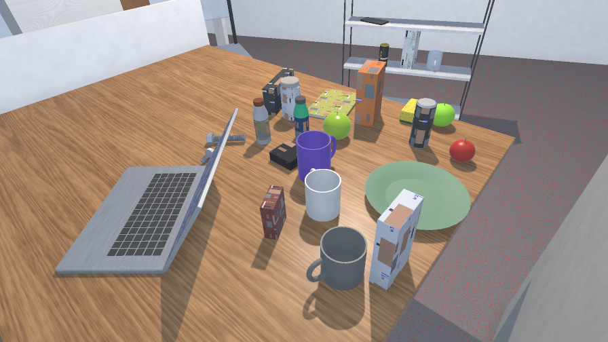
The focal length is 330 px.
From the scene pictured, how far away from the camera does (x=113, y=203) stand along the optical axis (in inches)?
31.11

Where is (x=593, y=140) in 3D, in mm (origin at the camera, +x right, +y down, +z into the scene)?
(1927, -201, 2188)

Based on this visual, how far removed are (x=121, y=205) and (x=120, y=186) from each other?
3.04 inches

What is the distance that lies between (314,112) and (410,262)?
0.620m

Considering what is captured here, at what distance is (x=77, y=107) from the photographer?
4.036 feet

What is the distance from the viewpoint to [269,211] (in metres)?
0.645

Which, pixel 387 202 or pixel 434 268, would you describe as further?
pixel 434 268

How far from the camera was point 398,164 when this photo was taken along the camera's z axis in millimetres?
849

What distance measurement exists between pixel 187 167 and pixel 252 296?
1.439 feet

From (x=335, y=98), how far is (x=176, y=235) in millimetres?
729

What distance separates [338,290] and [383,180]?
1.052ft

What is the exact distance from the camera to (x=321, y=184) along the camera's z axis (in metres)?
0.765

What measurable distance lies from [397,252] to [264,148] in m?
0.543

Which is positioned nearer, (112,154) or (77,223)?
(77,223)

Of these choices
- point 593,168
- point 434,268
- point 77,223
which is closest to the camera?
point 77,223

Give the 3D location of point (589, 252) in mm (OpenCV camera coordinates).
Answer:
(488, 139, 562)

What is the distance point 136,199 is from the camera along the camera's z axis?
798 mm

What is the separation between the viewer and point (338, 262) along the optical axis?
0.551 m

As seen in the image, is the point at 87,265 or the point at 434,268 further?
the point at 434,268

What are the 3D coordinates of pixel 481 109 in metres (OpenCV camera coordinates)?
(1.389, -0.481, 2.573)

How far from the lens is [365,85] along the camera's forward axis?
0.959 metres

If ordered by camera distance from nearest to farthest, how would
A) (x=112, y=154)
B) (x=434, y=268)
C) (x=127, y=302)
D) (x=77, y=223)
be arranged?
(x=127, y=302) → (x=77, y=223) → (x=112, y=154) → (x=434, y=268)

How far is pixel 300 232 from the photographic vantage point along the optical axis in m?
0.711
